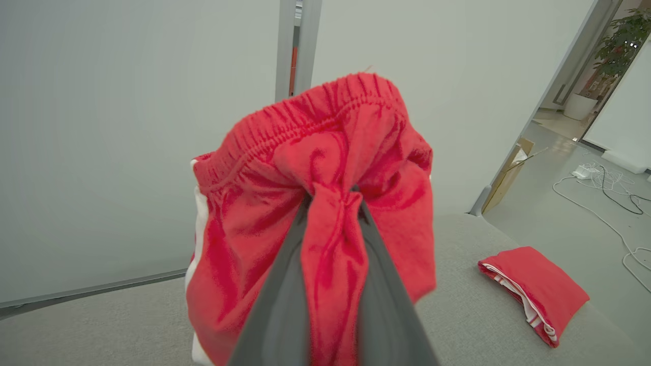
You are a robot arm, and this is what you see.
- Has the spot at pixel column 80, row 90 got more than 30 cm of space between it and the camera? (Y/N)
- Y
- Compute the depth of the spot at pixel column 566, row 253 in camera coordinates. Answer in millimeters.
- 1206 mm
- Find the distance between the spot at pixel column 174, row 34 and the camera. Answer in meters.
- 0.427 m
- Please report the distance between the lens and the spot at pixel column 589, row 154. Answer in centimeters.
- 246.6 cm
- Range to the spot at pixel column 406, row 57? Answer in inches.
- 24.7 in
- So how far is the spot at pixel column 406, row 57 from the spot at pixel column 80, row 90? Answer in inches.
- 27.2 in
